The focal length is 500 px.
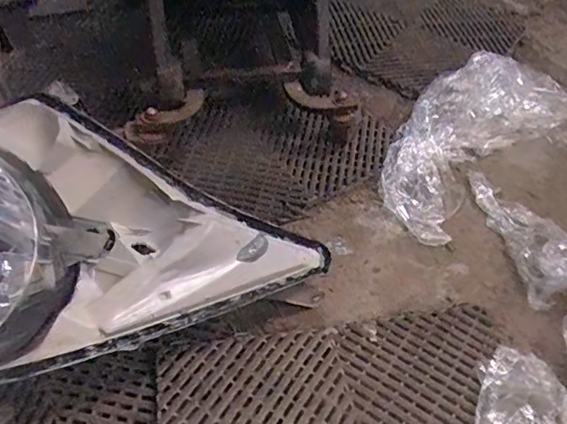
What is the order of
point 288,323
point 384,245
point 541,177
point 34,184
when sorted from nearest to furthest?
point 34,184, point 288,323, point 384,245, point 541,177

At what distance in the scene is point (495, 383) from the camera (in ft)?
1.765

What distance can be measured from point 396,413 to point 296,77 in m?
0.474

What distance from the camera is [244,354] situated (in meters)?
0.555

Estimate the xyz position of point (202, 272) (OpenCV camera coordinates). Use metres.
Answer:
(-0.079, 0.059, 0.493)

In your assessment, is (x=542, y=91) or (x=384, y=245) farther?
(x=542, y=91)

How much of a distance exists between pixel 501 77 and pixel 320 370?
599 millimetres

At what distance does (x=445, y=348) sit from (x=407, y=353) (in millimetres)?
46

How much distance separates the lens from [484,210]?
2.390 feet

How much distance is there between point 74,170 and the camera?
48.5cm

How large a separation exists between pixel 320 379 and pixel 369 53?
1.905 feet

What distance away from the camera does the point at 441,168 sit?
0.763 m

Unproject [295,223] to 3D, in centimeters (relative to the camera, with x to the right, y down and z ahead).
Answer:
(1.7, 1.6, 69.6)

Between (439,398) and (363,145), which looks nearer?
(439,398)

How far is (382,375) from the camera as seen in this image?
0.555m

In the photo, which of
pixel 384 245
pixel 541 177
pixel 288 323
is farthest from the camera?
pixel 541 177

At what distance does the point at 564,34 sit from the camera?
1.018 m

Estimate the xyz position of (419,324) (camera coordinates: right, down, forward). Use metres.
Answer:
(0.162, 0.134, 0.599)

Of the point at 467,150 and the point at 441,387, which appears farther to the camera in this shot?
the point at 467,150

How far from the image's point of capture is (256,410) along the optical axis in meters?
0.513

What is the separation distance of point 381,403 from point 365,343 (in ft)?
0.230

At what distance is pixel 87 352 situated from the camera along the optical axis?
0.448 meters

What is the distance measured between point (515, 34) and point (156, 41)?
2.321 feet
